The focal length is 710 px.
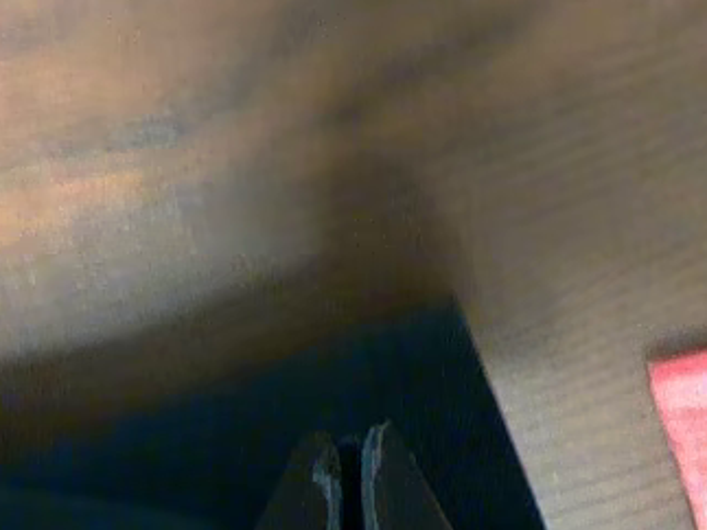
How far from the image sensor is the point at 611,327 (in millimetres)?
163

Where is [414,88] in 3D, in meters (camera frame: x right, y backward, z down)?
(0.014, -0.161, -0.040)

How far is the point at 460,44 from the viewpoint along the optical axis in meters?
0.160

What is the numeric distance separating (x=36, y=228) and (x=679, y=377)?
15.1 centimetres

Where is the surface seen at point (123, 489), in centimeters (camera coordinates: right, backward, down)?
(-5.4, -16.9, 5.2)

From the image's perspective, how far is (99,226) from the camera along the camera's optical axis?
0.165 m

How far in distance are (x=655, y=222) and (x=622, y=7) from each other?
0.049 meters

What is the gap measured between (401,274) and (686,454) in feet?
0.244

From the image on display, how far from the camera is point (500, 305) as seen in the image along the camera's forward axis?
0.163 m

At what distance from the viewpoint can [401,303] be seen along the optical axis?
164 mm

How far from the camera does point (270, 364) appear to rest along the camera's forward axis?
0.543ft

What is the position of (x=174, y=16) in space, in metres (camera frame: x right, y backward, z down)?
(-0.042, -0.161, -0.058)

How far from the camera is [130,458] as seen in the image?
0.168m

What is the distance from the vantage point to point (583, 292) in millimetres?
162

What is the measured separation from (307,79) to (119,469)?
10.1cm

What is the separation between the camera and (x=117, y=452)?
6.62 inches

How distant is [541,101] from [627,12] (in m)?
0.028

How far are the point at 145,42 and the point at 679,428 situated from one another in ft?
0.490
